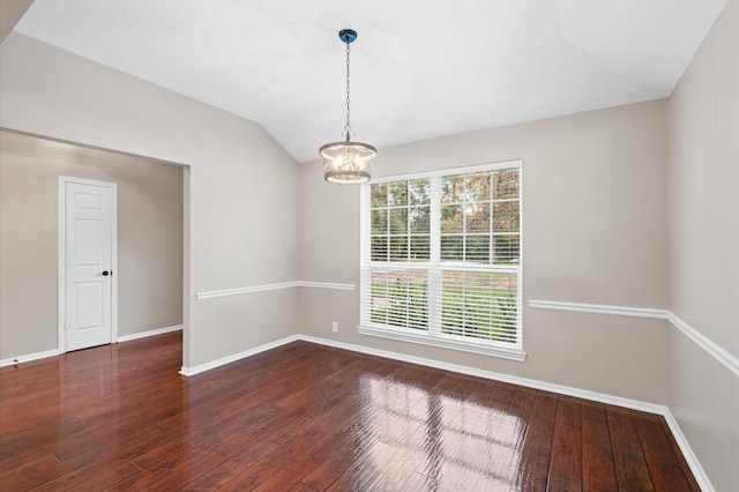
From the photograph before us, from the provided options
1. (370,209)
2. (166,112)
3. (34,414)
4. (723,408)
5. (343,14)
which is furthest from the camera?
(370,209)

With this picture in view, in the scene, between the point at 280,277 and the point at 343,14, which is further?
the point at 280,277

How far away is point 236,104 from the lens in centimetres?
388

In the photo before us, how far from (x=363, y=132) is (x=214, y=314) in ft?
8.93

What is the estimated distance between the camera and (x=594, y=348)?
10.2ft

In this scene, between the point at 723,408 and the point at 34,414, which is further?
the point at 34,414

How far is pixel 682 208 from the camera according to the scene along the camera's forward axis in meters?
2.48

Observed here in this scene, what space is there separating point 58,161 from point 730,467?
660 centimetres

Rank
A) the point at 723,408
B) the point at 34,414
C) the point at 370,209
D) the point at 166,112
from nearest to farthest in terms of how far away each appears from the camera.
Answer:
the point at 723,408, the point at 34,414, the point at 166,112, the point at 370,209

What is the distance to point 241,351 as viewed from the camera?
4.25 m

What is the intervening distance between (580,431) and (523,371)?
85cm

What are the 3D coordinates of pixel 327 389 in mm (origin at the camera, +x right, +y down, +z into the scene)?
(-406, 1385, 3361)

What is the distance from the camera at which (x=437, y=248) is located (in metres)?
3.99

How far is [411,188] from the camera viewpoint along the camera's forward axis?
4.19 metres

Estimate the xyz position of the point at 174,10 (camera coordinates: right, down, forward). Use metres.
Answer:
(-1.33, -1.61, 2.39)

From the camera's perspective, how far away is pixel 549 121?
333 cm

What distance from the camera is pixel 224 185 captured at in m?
4.06

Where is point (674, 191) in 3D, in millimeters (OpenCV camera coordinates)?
(2335, -419, 2668)

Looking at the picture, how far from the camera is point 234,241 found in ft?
13.7

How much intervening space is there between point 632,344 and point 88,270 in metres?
6.24

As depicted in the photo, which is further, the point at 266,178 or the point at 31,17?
the point at 266,178

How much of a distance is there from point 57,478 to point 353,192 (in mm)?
3614

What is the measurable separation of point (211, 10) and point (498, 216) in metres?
3.00
